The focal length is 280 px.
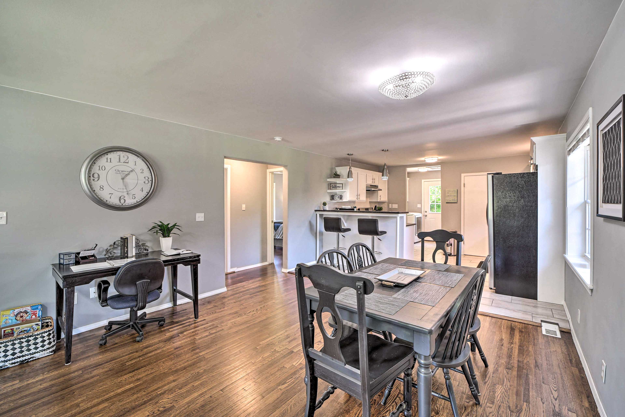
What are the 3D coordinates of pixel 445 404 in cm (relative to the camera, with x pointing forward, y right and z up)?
(187, 89, -132)

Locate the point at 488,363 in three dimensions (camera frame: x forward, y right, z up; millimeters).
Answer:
(2324, 1462, -1287)

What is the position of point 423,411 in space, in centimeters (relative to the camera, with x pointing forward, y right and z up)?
(141, 56, -102)

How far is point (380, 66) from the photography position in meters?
2.14

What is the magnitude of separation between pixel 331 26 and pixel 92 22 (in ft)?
4.57

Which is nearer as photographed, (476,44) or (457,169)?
(476,44)

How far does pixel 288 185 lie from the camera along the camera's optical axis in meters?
5.28

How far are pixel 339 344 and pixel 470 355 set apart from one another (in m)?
1.66

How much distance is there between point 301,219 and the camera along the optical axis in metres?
5.61

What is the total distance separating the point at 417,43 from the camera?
1.82 m

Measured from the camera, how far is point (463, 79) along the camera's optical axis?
2365 millimetres

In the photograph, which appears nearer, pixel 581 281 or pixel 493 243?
pixel 581 281

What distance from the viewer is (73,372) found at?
2230mm

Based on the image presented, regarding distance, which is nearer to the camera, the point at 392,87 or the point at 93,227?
the point at 392,87

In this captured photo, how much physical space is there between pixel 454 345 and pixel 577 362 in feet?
5.25

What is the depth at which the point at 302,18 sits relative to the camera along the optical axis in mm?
1585

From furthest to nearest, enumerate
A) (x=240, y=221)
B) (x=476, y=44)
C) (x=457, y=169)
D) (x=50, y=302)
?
(x=457, y=169), (x=240, y=221), (x=50, y=302), (x=476, y=44)

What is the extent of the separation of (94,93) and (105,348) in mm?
2394

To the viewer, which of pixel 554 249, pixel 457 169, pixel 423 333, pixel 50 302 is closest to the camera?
pixel 423 333

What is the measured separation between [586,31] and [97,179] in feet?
14.0

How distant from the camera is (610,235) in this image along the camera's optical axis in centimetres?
167

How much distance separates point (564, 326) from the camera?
2992 mm

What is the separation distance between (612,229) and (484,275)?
2.45 feet
